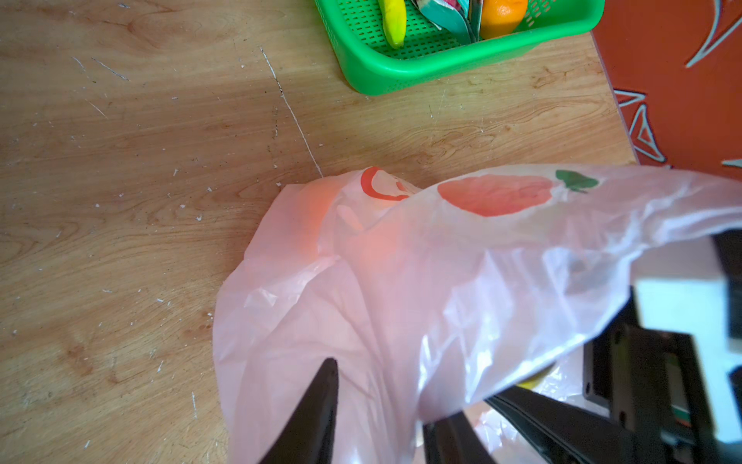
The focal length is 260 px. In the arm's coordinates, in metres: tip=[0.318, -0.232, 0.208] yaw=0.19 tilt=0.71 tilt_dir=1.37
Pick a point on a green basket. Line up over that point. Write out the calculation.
Green basket: pixel (380, 70)
Going straight down, the gripper lands at: (374, 372)
Error right in the image ≈ 0.034 m
Error up in the image ≈ 0.195 m
Image right, in the arm's axes = (cos(yaw), sin(yaw)) = (cos(0.19), sin(0.19)) = (0.982, 0.189)
Image up, in the arm's axes = (-sin(yaw), cos(yaw)) = (-0.189, 0.982)
Move = error right × image right + error up × image up = 0.034 × (0.982, 0.189) + 0.195 × (-0.189, 0.982) = (-0.003, 0.198) m
Goal = tip + move = (0.318, -0.232) + (-0.003, 0.198) = (0.315, -0.034) m
Distance to move = √((-0.003)² + 0.198²) = 0.198 m
Lined up already (within 0.02 m)? 0.198 ≥ 0.02, so no
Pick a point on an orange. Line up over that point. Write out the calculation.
Orange: pixel (498, 28)
Going straight down, the gripper lands at: (374, 372)
Error right in the image ≈ 0.222 m
Error up in the image ≈ 0.341 m
Image right, in the arm's axes = (cos(yaw), sin(yaw)) = (cos(0.19), sin(0.19)) = (0.982, 0.189)
Image up, in the arm's axes = (-sin(yaw), cos(yaw)) = (-0.189, 0.982)
Move = error right × image right + error up × image up = 0.222 × (0.982, 0.189) + 0.341 × (-0.189, 0.982) = (0.154, 0.377) m
Goal = tip + move = (0.318, -0.232) + (0.154, 0.377) = (0.472, 0.145) m
Distance to move = √(0.154² + 0.377²) = 0.407 m
Lined up already (within 0.02 m)? 0.407 ≥ 0.02, so no
